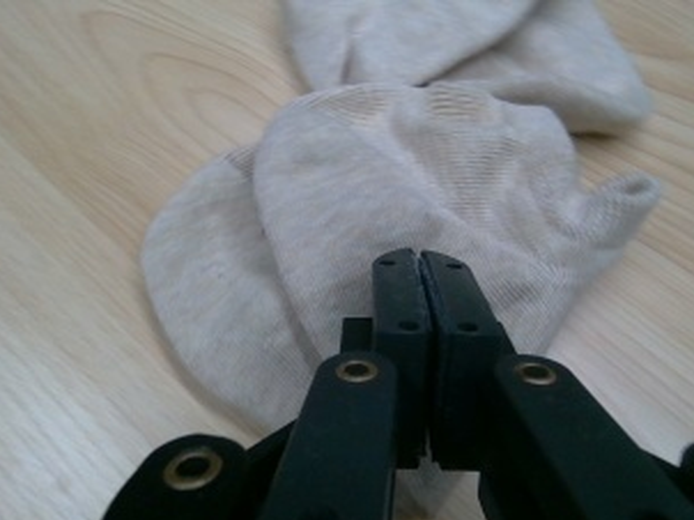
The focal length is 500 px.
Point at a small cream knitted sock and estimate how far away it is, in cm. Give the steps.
Pixel: (389, 166)
Edge pixels: (153, 300), (578, 181)
Span in pixels = sqrt((578 - 153)^2 + (300 - 181)^2) = 441 px
True span ≈ 10.6 cm
Depth = focal length * true span / span in pixels = 500 * 10.6 / 441 = 12.0 cm
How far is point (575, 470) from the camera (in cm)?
5.4
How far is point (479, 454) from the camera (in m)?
0.08
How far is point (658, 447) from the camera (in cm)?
10.6
